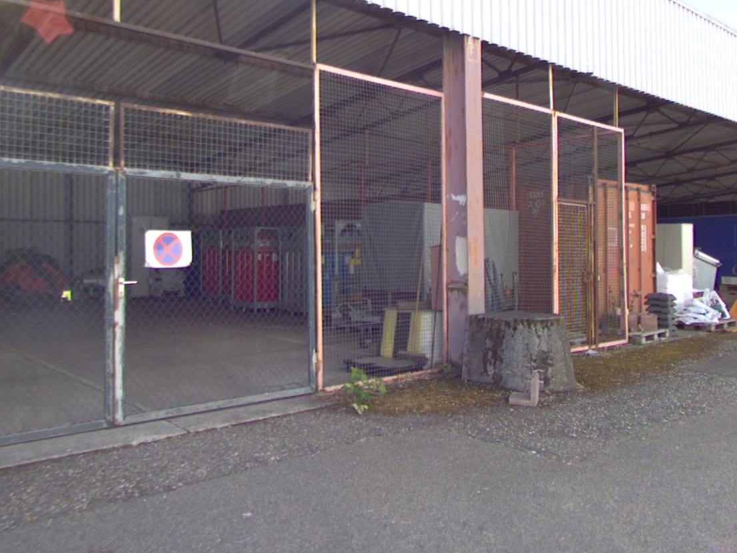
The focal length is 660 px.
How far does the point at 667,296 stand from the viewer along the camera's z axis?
37.4 feet

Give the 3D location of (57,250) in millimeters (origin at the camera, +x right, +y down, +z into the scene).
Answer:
(-8766, -688, 18064)

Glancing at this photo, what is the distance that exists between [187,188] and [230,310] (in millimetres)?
7093

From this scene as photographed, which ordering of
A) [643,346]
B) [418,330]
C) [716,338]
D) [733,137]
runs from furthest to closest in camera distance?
[733,137], [716,338], [643,346], [418,330]

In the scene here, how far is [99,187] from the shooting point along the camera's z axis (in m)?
18.8

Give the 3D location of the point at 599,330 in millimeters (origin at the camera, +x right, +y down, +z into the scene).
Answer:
(3313, 733, 9921)

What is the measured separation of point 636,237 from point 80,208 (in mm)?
14523

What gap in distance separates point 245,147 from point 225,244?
287cm

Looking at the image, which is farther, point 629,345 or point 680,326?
point 680,326

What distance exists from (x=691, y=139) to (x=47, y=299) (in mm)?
21479

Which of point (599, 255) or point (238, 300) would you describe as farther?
point (238, 300)

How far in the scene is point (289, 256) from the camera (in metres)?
14.5

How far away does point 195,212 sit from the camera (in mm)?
20971

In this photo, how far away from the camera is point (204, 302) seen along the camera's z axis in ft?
57.6

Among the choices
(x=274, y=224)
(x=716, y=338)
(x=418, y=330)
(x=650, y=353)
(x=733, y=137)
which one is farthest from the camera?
(x=733, y=137)

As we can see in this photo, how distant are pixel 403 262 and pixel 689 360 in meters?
4.04

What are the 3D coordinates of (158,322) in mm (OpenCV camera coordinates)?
(-4104, 864, 12729)

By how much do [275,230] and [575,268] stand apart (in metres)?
7.73

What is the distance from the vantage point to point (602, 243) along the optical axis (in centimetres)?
1150

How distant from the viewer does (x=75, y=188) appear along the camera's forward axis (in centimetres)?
1838

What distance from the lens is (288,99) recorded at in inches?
606

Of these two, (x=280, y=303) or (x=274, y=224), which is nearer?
(x=280, y=303)

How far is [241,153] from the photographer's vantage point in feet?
67.2
